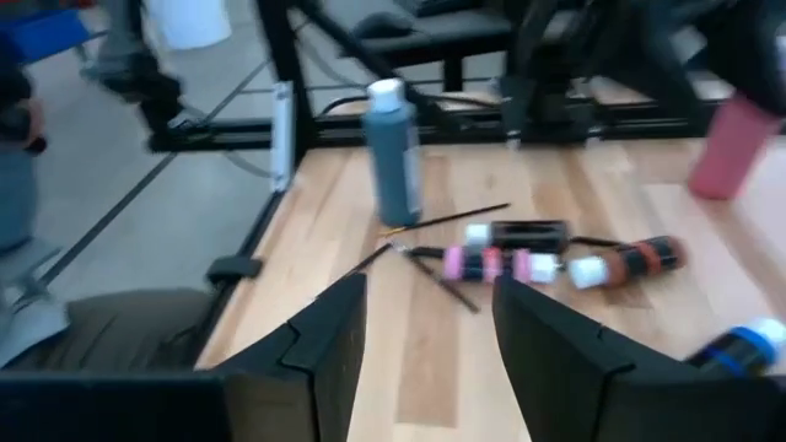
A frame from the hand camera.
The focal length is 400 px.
With respect to the gripper tips, the lateral displacement of the bottle located at (x=388, y=117) is 1.5 centimeters left.
The forward distance from the fingertips along the gripper's pointing direction to the bottle located at (x=388, y=117) is 29.4 centimeters.
In the wrist camera frame, the gripper points at the bottle located at (x=388, y=117) by going up.
